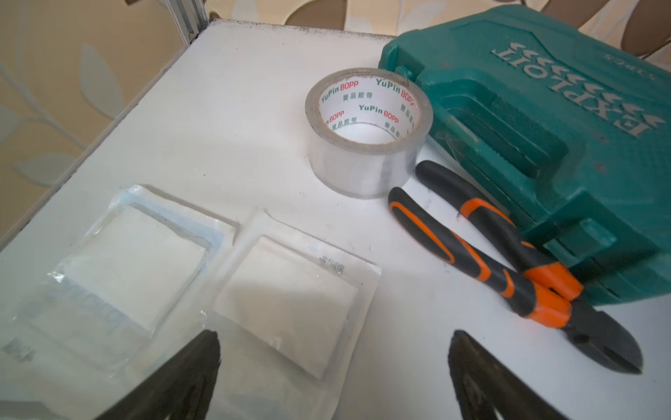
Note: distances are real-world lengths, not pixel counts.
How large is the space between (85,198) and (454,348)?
0.267 meters

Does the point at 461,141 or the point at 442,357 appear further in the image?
the point at 461,141

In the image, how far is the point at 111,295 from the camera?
14.3cm

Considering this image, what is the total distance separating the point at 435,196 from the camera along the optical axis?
19.0cm

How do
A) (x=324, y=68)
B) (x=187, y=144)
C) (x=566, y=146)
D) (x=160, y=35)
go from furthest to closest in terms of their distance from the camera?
(x=160, y=35) > (x=324, y=68) > (x=187, y=144) > (x=566, y=146)

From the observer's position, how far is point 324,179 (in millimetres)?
190

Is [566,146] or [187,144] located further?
[187,144]

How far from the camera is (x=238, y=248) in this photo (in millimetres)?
163

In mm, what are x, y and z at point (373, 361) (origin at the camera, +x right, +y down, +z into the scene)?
(22, 80, 131)

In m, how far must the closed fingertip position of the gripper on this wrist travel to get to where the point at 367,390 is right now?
0.052

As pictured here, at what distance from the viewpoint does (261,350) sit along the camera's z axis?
0.433 feet

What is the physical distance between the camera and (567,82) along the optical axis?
17.9 cm

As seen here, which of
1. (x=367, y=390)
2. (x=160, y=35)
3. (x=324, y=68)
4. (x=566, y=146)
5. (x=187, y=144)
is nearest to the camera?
(x=367, y=390)

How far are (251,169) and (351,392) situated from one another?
16.7cm

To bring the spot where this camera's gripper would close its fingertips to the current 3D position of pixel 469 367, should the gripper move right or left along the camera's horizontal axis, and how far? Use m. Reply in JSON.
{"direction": "right", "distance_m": 0.046}

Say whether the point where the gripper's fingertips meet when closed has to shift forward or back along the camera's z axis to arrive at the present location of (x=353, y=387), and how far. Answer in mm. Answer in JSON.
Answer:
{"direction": "forward", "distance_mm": 30}

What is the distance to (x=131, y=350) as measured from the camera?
0.425 ft

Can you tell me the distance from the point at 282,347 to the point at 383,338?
0.059m

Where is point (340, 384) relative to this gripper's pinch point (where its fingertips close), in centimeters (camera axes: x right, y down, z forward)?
(0.3, 3.8, 3.0)

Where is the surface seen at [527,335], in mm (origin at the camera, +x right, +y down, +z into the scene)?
(116, 71, 140)

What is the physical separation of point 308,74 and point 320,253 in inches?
8.44

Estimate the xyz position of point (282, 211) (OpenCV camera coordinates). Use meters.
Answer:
(-0.041, 0.002, 0.181)

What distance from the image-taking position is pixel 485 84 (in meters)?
0.183

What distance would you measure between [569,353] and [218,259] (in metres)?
0.222

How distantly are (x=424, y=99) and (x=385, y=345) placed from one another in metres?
0.162

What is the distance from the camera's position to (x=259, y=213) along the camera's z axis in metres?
0.178
